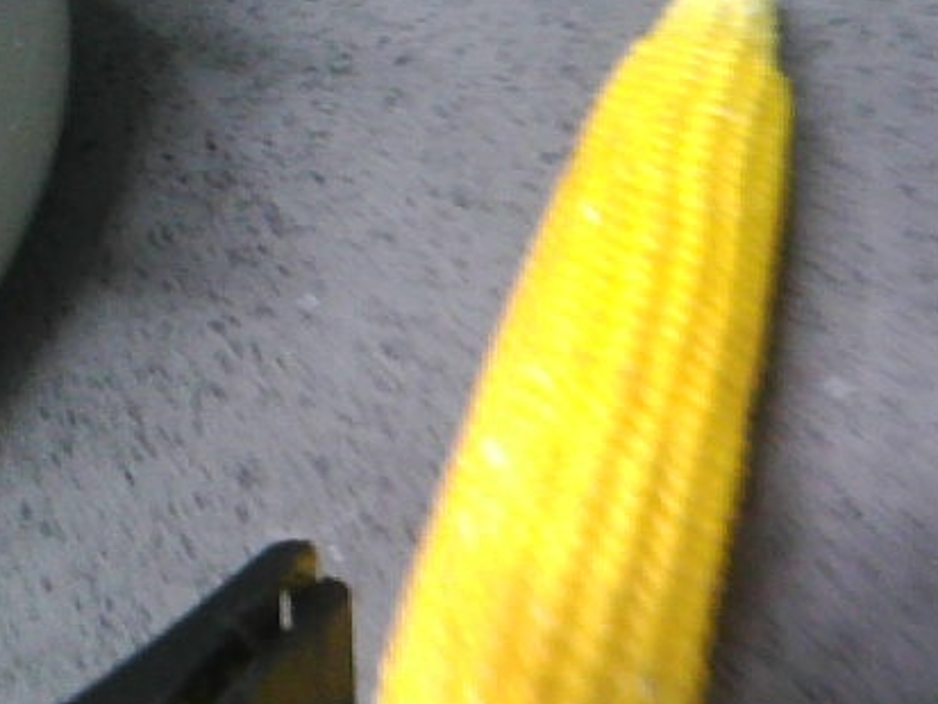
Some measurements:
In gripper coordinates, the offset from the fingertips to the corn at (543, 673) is 0.7 inches left, 1.6 inches down and 1.7 inches forward.
